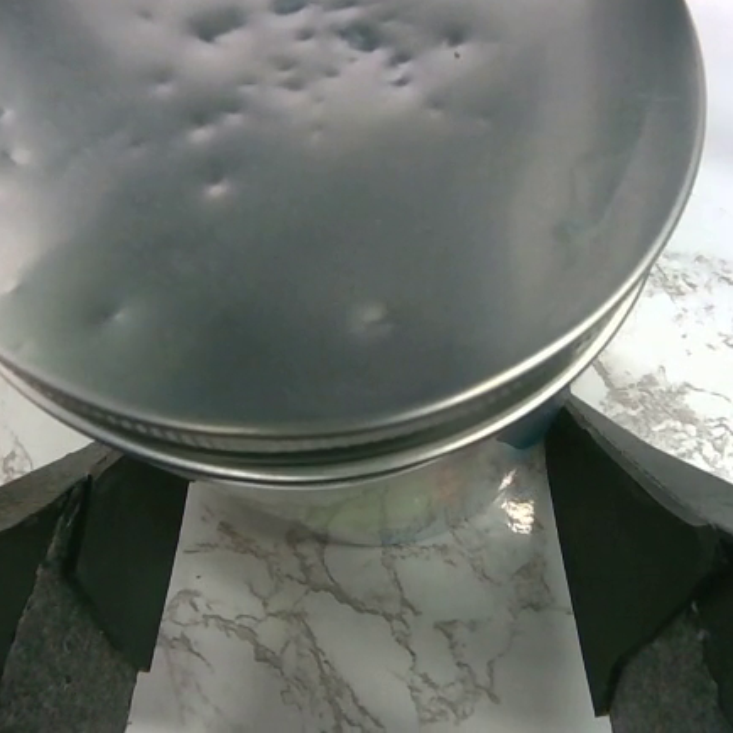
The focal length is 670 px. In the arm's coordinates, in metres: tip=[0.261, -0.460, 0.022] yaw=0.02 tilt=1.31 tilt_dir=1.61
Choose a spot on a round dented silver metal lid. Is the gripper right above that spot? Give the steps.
Round dented silver metal lid: pixel (291, 183)
Going straight down, the gripper lands at: (370, 412)
Error right in the image: about 0.004 m
Error up in the image: about -0.008 m (as if seen from straight overhead; perspective puts the point's pixel above the landing spot)
Image right, in the arm's axes = (cos(yaw), sin(yaw)) = (cos(0.02), sin(0.02)) = (1.000, 0.020)
Image up, in the arm's axes = (-sin(yaw), cos(yaw)) = (-0.020, 1.000)
Move = error right * image right + error up * image up = 0.004 * (1.000, 0.020) + (-0.008) * (-0.020, 1.000) = (0.004, -0.008) m
New position = tip + move = (0.261, -0.460) + (0.004, -0.008) = (0.265, -0.468) m
Length of the move = sqrt(0.004^2 + (-0.008)^2) = 0.009 m
Lined up (within 0.02 m)? 0.009 < 0.02, so yes
